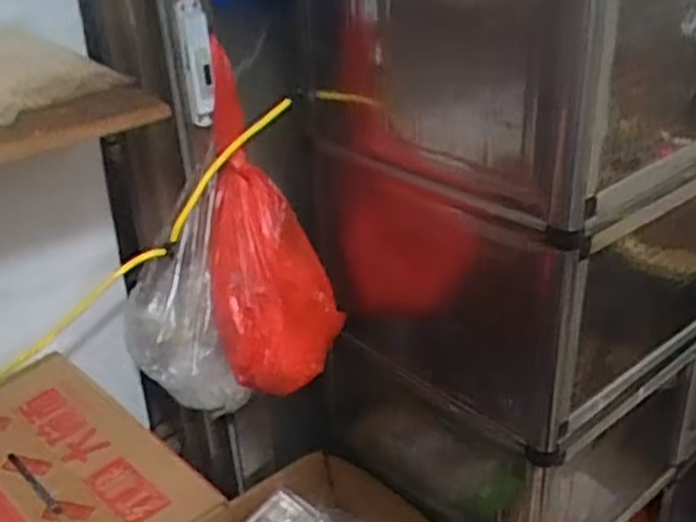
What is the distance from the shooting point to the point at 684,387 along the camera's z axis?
1169 mm

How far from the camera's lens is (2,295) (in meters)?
1.05

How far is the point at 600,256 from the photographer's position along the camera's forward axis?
838 mm

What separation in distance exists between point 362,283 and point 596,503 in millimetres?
448

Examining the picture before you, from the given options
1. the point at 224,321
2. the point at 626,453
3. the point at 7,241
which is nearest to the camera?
the point at 224,321

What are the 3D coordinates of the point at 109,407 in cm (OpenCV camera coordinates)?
(-27.0, 16.6, 90.7)

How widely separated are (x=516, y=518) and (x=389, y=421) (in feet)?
0.75

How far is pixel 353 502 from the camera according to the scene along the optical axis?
3.947ft

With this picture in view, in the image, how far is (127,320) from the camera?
973mm

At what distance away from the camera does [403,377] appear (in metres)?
1.10

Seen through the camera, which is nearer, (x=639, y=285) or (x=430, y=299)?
(x=639, y=285)

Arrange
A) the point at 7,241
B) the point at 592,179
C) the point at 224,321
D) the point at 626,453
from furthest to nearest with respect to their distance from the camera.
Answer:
the point at 626,453 → the point at 7,241 → the point at 224,321 → the point at 592,179

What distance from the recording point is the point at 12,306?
1055 millimetres

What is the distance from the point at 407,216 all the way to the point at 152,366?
35.4cm

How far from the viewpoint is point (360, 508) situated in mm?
1203

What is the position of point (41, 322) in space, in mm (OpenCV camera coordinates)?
(-408, 82, 1069)

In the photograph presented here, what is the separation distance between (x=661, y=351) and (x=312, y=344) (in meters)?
0.46

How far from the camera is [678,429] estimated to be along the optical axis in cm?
122.6

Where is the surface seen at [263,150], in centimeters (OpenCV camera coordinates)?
(-10.0, -13.2, 94.8)

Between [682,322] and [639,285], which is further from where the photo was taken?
[682,322]

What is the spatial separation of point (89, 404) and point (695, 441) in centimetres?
97.5

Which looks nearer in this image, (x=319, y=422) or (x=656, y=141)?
(x=656, y=141)

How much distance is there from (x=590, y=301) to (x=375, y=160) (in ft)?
0.97
